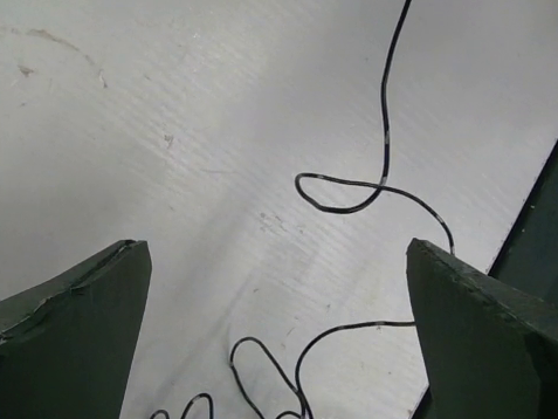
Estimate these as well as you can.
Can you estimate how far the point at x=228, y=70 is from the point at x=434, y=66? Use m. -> 0.105 m.
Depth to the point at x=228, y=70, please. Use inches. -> 8.6 in.
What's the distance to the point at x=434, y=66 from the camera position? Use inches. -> 9.9 in.
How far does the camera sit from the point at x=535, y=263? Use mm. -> 275 mm.
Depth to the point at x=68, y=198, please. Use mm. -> 200 mm.
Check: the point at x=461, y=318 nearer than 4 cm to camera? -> No.
